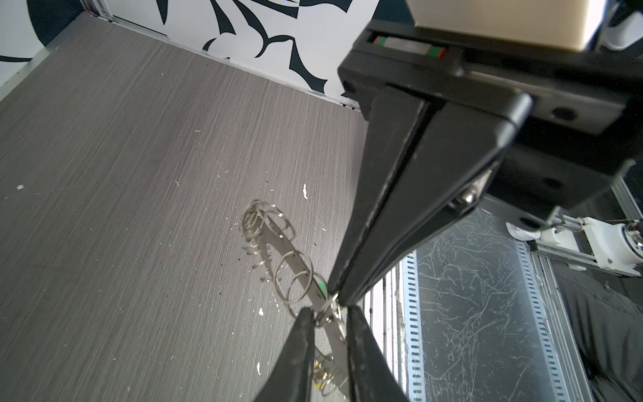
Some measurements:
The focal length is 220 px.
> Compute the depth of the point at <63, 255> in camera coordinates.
339 mm
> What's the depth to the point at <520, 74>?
71 mm
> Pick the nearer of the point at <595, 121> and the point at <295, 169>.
the point at <595, 121>
